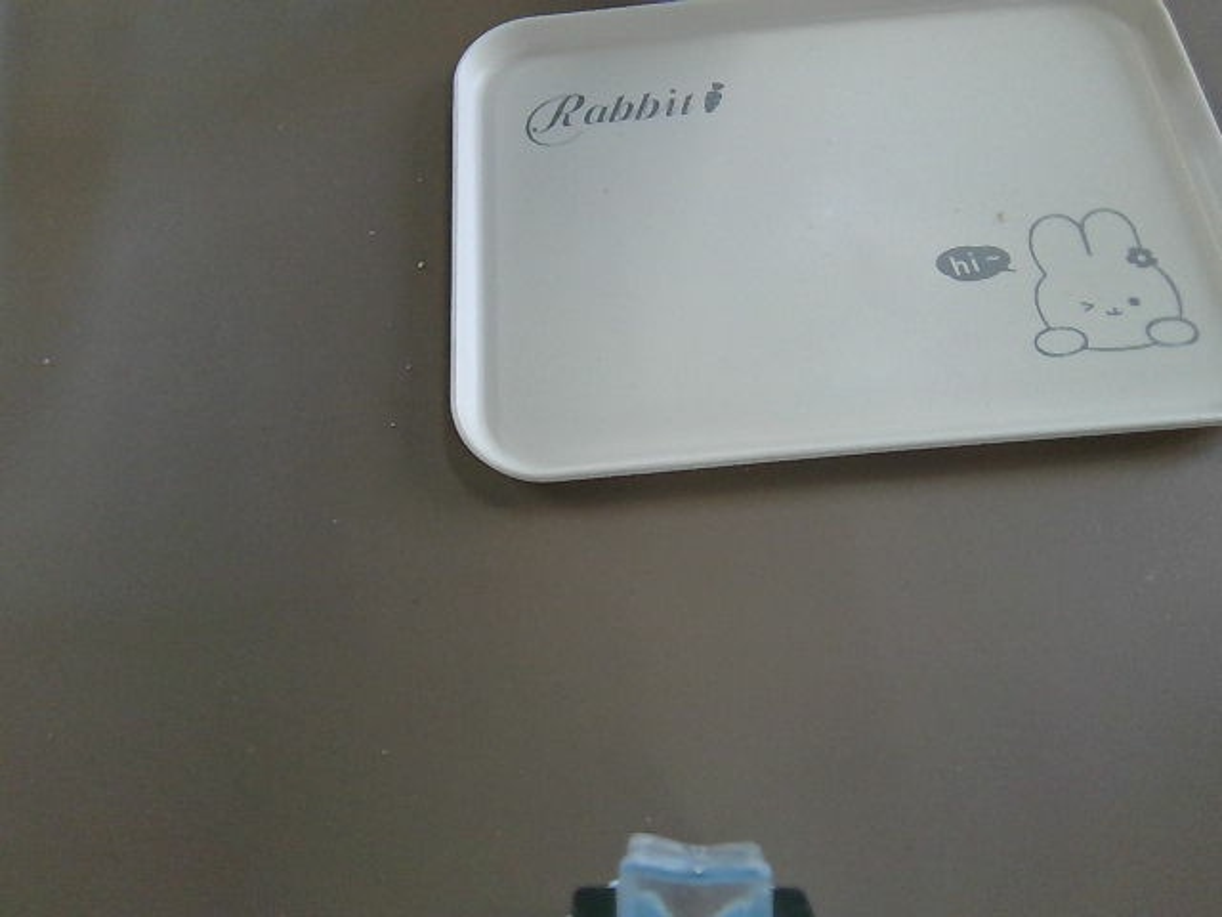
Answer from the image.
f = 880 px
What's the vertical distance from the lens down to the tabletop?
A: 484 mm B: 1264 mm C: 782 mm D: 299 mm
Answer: D
